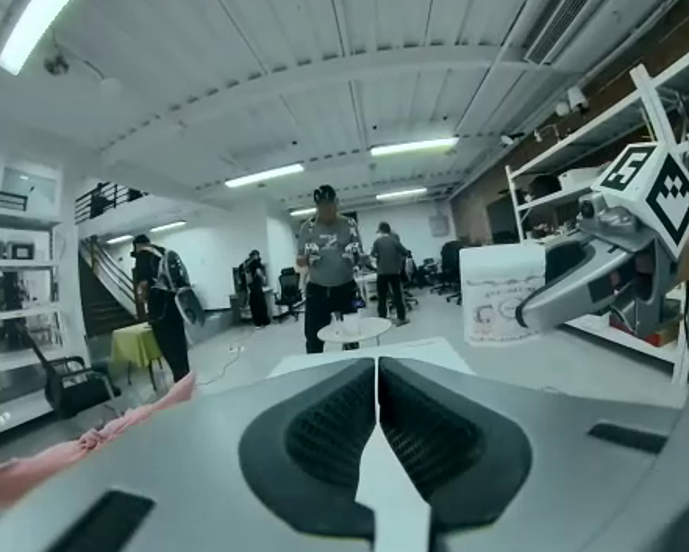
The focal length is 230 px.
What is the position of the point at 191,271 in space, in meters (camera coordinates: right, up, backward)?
(-3.819, 0.028, -5.588)

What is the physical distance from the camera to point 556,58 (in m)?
1.163

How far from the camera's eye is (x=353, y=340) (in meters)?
1.467

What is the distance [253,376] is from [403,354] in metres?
2.488

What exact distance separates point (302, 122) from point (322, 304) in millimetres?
2423

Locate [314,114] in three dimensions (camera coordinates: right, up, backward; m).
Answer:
(-0.436, 2.058, -2.679)

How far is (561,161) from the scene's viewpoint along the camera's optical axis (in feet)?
6.618

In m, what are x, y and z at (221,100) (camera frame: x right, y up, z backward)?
(-1.328, 1.725, -1.950)

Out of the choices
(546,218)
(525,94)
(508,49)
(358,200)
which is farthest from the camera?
(358,200)

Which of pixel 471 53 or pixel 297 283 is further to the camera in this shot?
pixel 297 283

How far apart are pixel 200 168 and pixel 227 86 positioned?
212.3 cm

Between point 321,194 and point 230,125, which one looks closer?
point 321,194

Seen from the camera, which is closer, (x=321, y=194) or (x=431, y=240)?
(x=321, y=194)

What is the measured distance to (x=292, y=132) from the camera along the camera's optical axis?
301.7 centimetres

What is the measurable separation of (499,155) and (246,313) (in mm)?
6506

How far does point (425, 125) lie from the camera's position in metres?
3.124

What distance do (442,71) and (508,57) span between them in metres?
0.737

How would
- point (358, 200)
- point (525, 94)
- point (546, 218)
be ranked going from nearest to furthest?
point (525, 94) < point (546, 218) < point (358, 200)

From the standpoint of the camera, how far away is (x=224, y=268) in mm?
5455

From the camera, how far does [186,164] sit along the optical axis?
11.148ft

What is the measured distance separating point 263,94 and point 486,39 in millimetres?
2297

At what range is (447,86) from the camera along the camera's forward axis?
2173 mm

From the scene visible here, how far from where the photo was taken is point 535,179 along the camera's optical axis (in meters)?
2.352
